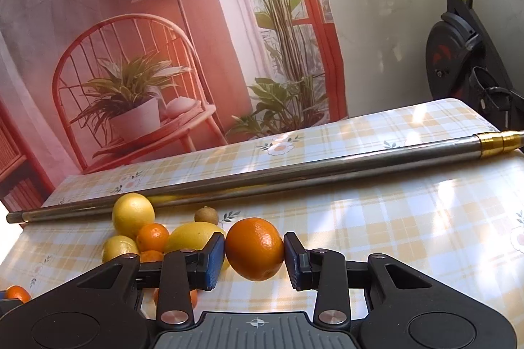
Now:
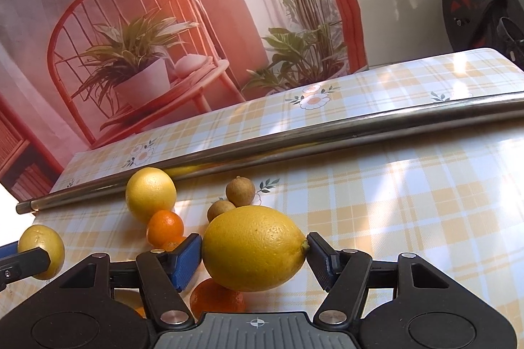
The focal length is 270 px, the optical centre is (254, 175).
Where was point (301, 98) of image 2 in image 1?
[269, 145]
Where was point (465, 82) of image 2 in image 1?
[419, 131]
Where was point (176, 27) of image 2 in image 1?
[170, 71]
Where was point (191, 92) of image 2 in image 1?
[179, 132]
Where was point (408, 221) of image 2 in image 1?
[342, 247]
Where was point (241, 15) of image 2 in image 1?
[231, 64]
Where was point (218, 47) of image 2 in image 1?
[207, 93]
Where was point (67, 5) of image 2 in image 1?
[76, 36]
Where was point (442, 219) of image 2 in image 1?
[372, 247]
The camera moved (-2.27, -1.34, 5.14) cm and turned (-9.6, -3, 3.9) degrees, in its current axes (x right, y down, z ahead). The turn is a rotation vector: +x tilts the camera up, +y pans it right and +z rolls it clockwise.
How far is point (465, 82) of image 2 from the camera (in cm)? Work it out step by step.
In image 1: (419, 131)
Lens distortion: too large to triangulate
Depth by eye ≈ 24.4 cm
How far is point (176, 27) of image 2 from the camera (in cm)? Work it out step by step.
In image 1: (170, 71)
Lens distortion: too large to triangulate
Depth by eye ≈ 55.7 cm
